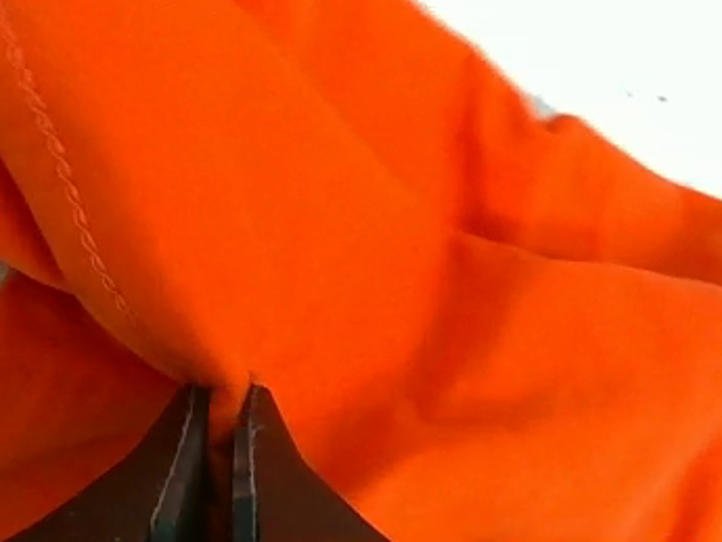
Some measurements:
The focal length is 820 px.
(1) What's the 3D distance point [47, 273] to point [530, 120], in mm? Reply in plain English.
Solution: About 140 mm apart.
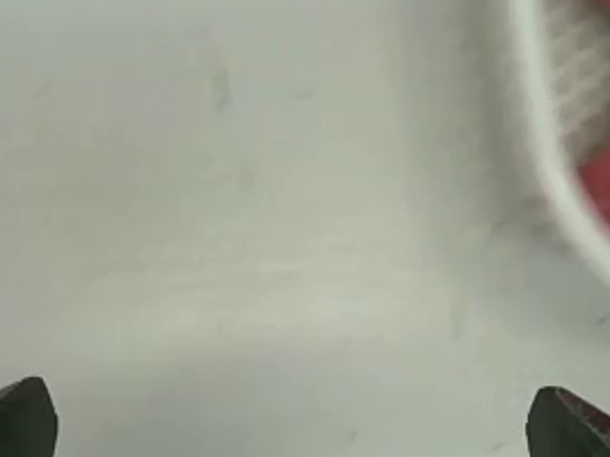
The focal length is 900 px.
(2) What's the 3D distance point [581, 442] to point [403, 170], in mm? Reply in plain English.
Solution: About 255 mm apart.
